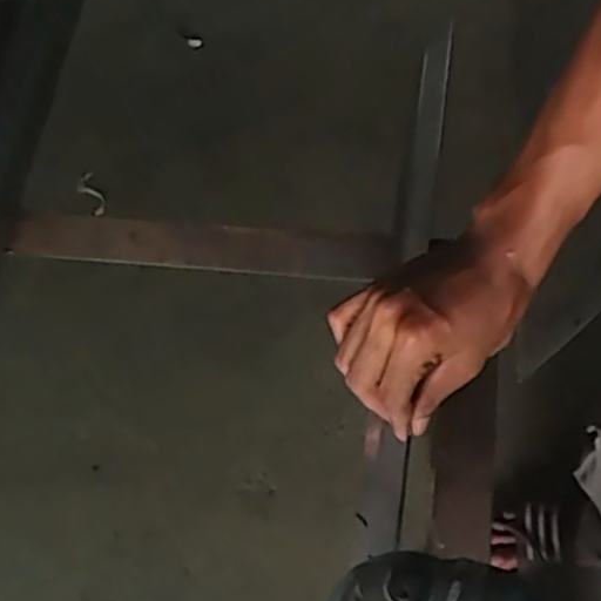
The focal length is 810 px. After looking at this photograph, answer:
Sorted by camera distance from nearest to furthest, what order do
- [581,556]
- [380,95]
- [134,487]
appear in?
1. [581,556]
2. [134,487]
3. [380,95]

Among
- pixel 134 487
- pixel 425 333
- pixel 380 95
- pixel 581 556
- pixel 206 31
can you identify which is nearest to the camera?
pixel 425 333

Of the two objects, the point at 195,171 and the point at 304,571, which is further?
the point at 195,171

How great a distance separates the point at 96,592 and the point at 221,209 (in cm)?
85.7

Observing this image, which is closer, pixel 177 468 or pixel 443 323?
pixel 443 323

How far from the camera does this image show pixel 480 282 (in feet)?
1.50

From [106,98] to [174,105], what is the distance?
131mm

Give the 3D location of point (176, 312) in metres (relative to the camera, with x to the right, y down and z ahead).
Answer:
(-0.214, 0.022, 1.412)

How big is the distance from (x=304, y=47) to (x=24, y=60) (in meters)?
1.10

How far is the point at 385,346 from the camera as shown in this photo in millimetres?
466

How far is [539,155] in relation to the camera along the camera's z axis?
45.1 cm

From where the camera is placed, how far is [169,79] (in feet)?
5.30

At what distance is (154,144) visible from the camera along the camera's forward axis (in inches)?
64.65

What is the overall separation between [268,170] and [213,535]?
33.18 inches

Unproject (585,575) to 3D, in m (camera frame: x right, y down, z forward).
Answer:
(0.428, 0.414, 1.179)

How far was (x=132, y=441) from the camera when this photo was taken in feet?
4.68

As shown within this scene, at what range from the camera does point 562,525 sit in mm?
1210

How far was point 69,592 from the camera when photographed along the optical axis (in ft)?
4.29

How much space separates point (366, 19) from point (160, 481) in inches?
41.34

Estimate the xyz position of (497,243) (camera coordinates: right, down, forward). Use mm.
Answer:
(114, -33, 461)

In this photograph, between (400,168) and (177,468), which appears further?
(400,168)

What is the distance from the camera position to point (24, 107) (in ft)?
2.21

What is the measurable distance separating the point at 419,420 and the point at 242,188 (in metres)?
1.37
